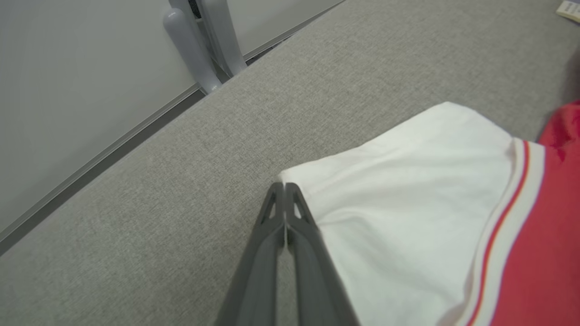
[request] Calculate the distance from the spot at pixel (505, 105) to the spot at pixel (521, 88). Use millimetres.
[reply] Around 33 mm.
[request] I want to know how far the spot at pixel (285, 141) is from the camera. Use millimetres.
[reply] Around 150 mm.
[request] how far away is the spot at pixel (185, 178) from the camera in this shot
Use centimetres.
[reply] Around 14.0 cm.
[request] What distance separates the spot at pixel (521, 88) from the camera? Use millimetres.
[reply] Around 180 mm.
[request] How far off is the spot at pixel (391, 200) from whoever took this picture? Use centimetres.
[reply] Around 13.2 cm.
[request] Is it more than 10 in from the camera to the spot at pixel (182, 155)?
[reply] No.
